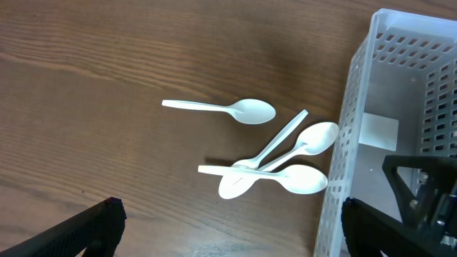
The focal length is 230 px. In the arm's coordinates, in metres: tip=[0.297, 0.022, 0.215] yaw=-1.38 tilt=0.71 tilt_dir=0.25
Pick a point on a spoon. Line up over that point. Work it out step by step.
Spoon: at (251, 111)
Spot straight below the gripper: (237, 196)
Gap right in the picture: about 0.020 m
Gap up in the picture: about 0.117 m
Picture right, in the arm's axes = (cos(yaw), sin(yaw)) = (cos(-1.38), sin(-1.38)) = (0.190, -0.982)
Picture up, in the arm's axes = (-sin(yaw), cos(yaw)) = (0.982, 0.190)
Move = gap right * picture right + gap up * picture up = 0.020 * (0.190, -0.982) + 0.117 * (0.982, 0.190) = (0.119, 0.003) m
New position = tip + move = (0.297, 0.022) + (0.119, 0.003) = (0.416, 0.025) m
Length of the move = sqrt(0.119^2 + 0.003^2) = 0.119 m
Lined up before moving (within 0.02 m)? 0.119 >= 0.02, so no
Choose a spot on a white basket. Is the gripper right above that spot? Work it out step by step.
White basket: at (402, 83)
Spot straight below the gripper: (237, 196)
Gap right in the picture: about 0.239 m
Gap up in the picture: about 0.160 m
Picture right, in the arm's axes = (cos(yaw), sin(yaw)) = (cos(-1.38), sin(-1.38)) = (0.190, -0.982)
Picture up, in the arm's axes = (-sin(yaw), cos(yaw)) = (0.982, 0.190)
Move = gap right * picture right + gap up * picture up = 0.239 * (0.190, -0.982) + 0.160 * (0.982, 0.190) = (0.203, -0.204) m
New position = tip + move = (0.297, 0.022) + (0.203, -0.204) = (0.500, -0.182) m
Length of the move = sqrt(0.203^2 + (-0.204)^2) = 0.288 m
Lined up (within 0.02 m)? 0.288 >= 0.02, so no
